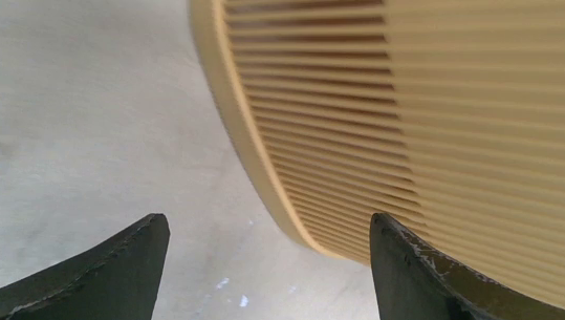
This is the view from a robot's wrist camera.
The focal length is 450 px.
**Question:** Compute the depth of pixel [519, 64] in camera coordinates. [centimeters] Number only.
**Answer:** 12.4

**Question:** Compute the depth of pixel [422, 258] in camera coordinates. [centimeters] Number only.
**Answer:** 10.1

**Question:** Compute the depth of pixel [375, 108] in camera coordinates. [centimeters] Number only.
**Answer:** 16.6

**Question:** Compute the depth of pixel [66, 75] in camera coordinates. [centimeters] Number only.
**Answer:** 18.1

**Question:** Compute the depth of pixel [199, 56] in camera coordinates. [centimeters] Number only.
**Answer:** 21.5

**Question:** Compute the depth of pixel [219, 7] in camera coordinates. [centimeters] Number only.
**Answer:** 19.1

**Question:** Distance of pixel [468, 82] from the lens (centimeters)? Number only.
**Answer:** 13.6

